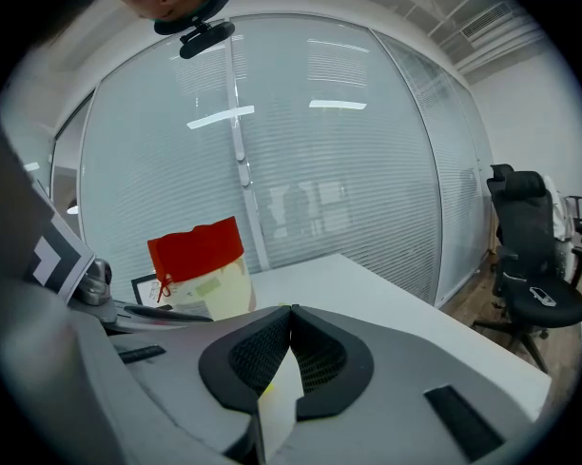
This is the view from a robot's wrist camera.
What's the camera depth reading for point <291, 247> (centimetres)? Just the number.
54.6

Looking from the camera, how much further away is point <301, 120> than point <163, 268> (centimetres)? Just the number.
31.7

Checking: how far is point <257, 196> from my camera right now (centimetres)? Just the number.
50.5

